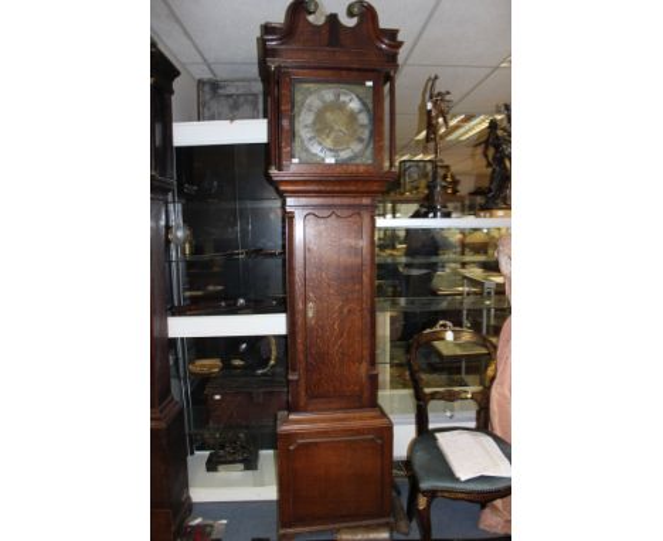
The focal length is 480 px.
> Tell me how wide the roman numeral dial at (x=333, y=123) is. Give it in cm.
approximately 33.5 cm
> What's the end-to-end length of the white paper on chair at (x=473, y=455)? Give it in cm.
approximately 33.6 cm
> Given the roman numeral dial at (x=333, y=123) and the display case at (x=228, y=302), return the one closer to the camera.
the roman numeral dial
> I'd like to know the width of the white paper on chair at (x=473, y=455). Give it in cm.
approximately 20.4 cm
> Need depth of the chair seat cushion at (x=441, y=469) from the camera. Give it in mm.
approximately 1875 mm
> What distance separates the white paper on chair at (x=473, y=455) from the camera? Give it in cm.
approximately 190.8 cm
